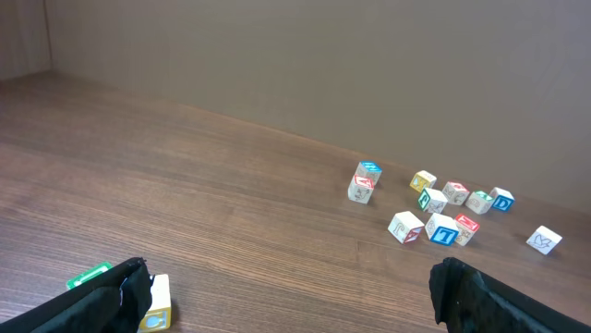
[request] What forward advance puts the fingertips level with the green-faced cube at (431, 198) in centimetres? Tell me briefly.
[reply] About 33.4 cm.
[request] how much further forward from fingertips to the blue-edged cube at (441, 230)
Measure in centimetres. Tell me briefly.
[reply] Close to 26.3 cm.
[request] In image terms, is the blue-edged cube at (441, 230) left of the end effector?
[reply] No
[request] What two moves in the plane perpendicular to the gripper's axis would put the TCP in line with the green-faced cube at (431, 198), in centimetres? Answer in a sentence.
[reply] Move 21.5 cm right and 18.1 cm down.
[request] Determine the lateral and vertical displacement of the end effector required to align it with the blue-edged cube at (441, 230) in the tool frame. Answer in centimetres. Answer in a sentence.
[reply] It's 20.3 cm right and 18.9 cm down in the gripper's frame.
